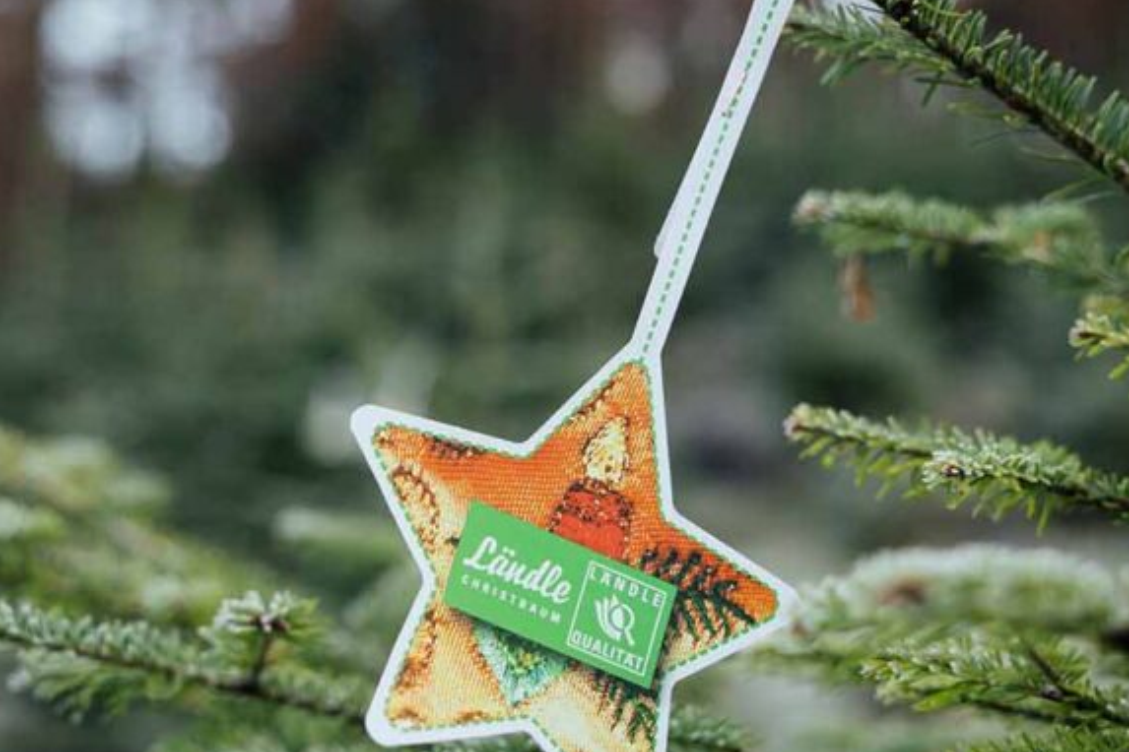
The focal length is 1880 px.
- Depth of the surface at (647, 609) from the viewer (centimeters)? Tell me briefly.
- From the viewpoint of this photo, the surface at (647, 609) is 35.4 centimetres away.
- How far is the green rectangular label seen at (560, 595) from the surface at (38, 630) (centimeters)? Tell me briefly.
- The green rectangular label seen at (560, 595) and the surface at (38, 630) are 9.9 centimetres apart.
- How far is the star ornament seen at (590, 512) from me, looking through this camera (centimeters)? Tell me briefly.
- Looking through the camera, the star ornament seen at (590, 512) is about 35.8 centimetres away.
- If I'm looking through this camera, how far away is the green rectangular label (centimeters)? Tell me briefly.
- The depth of the green rectangular label is 35.2 centimetres.
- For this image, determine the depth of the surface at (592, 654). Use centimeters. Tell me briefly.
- The estimated depth of the surface at (592, 654) from the camera is 35.0 centimetres.
